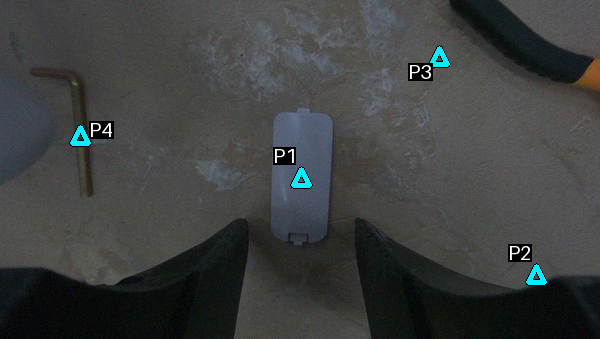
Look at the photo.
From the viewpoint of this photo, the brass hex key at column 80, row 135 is 5.8 inches away.
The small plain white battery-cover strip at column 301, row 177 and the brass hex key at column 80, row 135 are 4.3 inches apart.
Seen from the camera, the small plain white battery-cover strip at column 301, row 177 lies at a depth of 5.6 inches.
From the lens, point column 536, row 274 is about 6.1 inches away.
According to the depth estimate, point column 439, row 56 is 5.3 inches from the camera.
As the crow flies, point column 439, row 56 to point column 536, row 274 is 4.7 inches.
